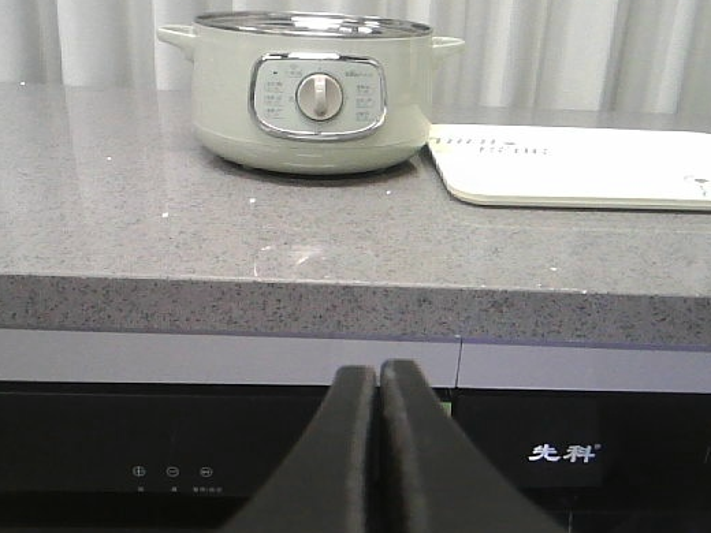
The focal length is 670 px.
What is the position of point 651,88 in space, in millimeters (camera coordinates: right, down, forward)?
(455, -274, 1031)

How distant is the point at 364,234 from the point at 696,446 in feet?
0.964

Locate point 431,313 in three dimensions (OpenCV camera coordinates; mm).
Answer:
(50, 31, 449)

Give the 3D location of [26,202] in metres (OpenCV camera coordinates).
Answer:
(-0.260, -0.051, 0.549)

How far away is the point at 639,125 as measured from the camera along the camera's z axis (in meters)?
0.934

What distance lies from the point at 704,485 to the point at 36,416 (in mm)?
495

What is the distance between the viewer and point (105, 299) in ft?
1.457

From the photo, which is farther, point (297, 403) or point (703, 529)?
point (703, 529)

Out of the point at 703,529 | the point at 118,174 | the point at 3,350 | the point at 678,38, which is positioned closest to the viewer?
the point at 3,350

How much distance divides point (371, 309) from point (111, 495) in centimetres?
24.6

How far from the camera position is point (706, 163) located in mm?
728

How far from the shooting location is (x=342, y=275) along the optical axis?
0.450 meters

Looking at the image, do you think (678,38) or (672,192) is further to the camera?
(678,38)

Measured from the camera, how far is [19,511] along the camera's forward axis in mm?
521

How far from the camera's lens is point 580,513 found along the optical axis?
21.14 inches

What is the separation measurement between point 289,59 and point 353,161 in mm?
107

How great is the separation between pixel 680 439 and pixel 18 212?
528 mm

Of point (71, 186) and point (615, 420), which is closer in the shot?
point (615, 420)

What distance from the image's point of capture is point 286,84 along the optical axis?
57.0 cm

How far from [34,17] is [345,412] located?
1120 mm

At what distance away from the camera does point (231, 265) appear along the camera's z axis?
457 mm

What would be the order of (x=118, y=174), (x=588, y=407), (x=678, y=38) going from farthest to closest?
(x=678, y=38) → (x=118, y=174) → (x=588, y=407)

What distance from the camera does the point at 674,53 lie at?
99.9 centimetres
